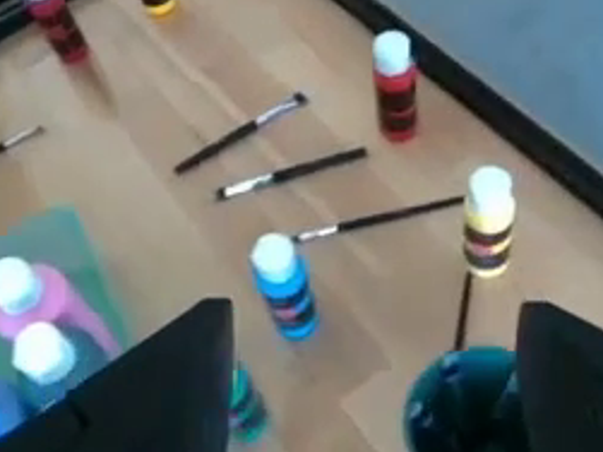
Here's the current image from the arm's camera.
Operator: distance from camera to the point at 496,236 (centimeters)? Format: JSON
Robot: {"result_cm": 52.6}
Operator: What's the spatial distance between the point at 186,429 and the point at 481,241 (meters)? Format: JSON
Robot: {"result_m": 0.475}
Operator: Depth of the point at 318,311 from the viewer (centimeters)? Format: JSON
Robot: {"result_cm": 58.3}
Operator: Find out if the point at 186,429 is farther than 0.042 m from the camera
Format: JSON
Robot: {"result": true}
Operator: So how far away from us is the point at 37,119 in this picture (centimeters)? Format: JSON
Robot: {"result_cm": 73.9}
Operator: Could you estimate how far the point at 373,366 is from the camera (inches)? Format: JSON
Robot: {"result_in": 21.8}
